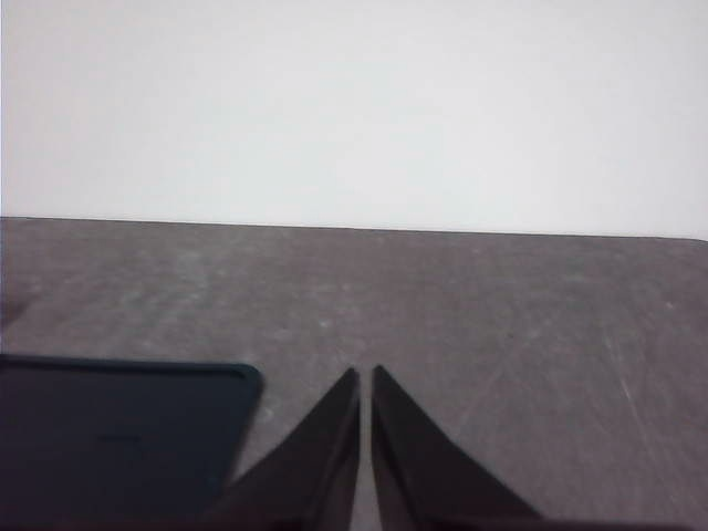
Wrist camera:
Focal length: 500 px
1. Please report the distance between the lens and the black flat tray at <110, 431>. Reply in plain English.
The black flat tray at <110, 431> has a depth from the camera of 36.1cm.
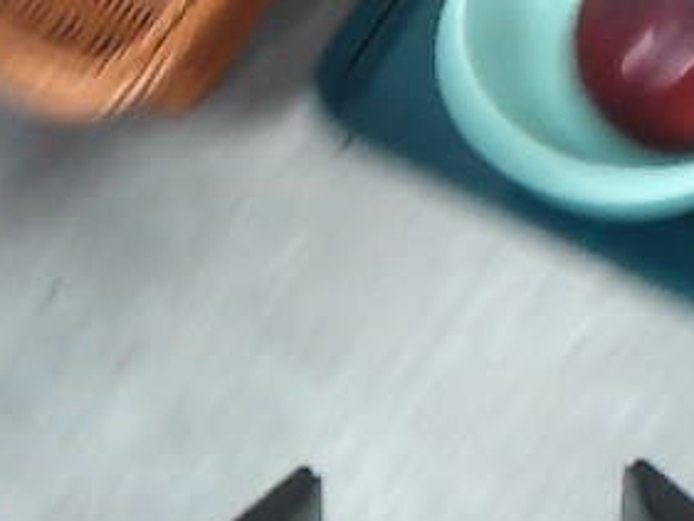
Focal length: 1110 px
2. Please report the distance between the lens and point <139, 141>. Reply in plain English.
Point <139, 141> has a depth from the camera of 44.1cm.
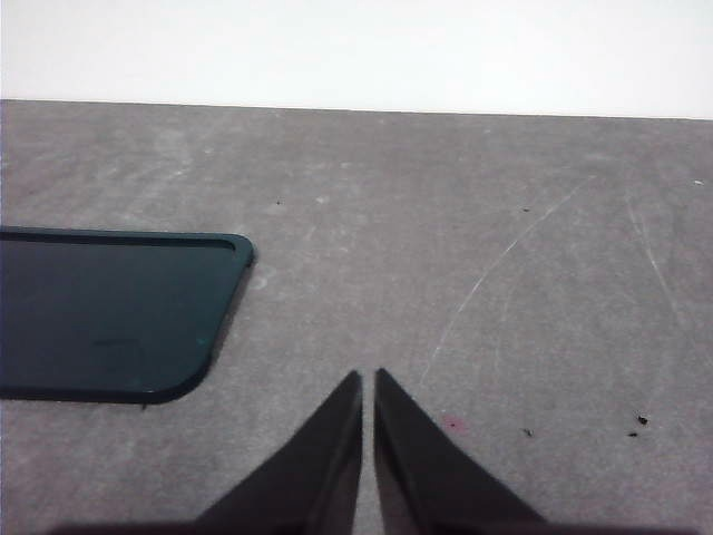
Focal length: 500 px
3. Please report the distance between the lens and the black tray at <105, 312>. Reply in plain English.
The black tray at <105, 312> has a depth from the camera of 31.6cm.
